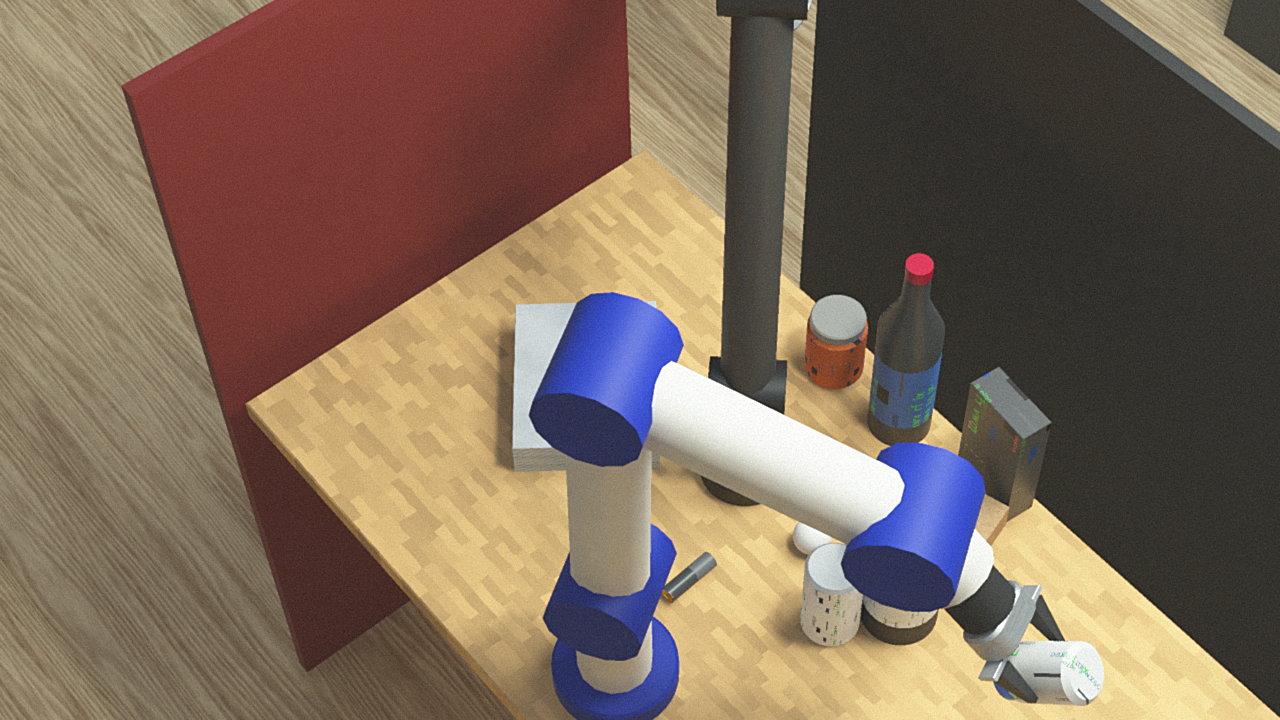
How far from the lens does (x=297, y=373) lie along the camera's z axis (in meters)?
2.673

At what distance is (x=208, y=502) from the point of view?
135.57 inches

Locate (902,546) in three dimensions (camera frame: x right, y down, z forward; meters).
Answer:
(0.233, 0.166, 1.942)

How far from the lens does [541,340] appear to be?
2.632 metres

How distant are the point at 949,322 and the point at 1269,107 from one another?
1089 millimetres

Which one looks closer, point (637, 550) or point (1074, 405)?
point (637, 550)

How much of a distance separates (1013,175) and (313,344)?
915 mm

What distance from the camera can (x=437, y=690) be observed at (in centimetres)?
324.0

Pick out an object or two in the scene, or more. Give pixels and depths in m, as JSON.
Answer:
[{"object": "jar", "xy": [1058, 672], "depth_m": 2.059}, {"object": "box", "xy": [1004, 440], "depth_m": 2.424}]

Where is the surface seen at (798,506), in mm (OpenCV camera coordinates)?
(143, 132, 1965)

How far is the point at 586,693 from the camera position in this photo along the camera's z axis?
2.369 m

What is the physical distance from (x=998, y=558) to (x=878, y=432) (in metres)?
0.210

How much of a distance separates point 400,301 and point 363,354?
0.139 meters

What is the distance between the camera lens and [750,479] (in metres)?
1.954

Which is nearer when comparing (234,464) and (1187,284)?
(1187,284)

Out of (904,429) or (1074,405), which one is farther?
(1074,405)

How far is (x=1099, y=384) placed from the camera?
2.901 metres

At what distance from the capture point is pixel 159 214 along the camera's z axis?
12.451ft
